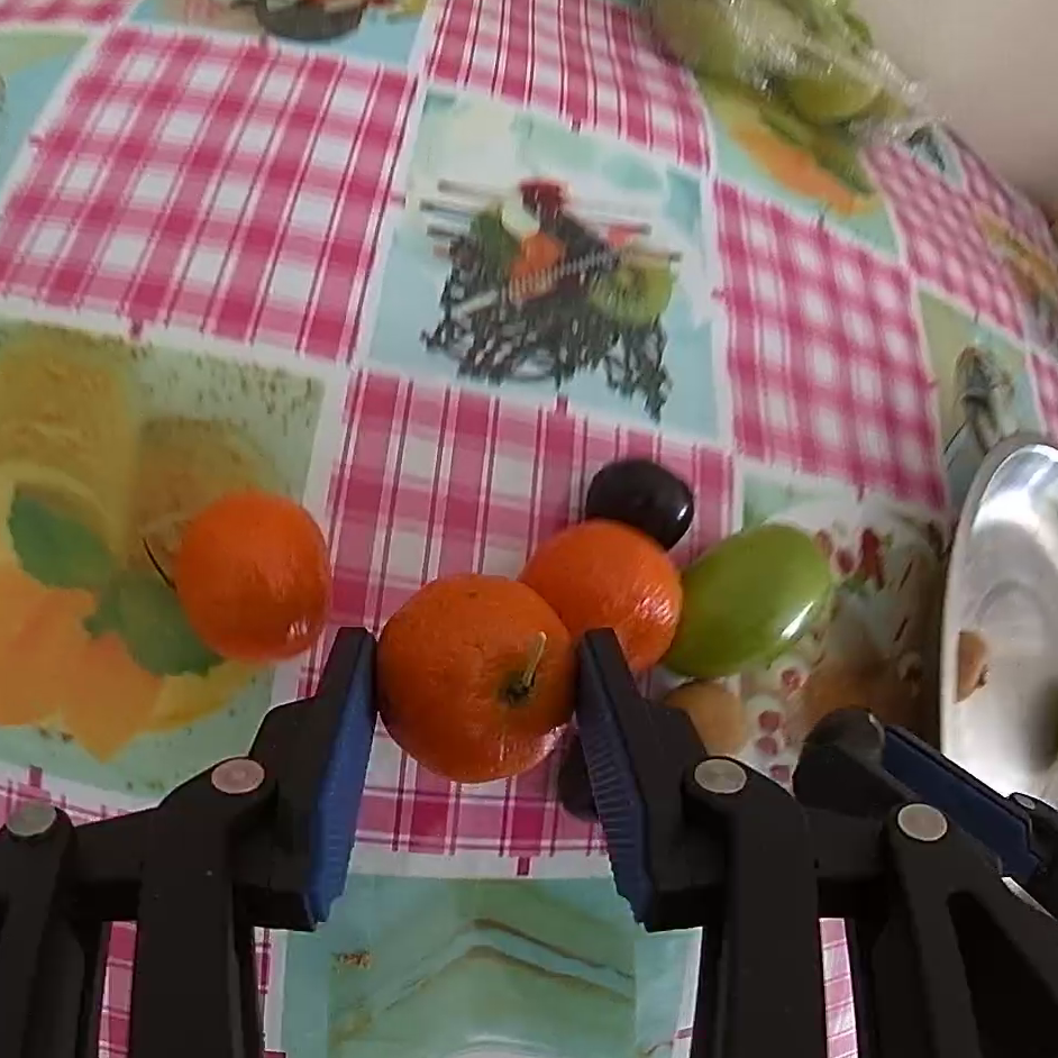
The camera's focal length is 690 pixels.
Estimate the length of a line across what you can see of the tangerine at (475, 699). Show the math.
Actual span ≈ 3.7 cm
Edges: (475, 574), (475, 782)
Apparent span = 782 - 574 = 208 px
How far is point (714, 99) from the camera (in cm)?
28.2
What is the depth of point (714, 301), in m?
0.234
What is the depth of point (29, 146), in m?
0.177
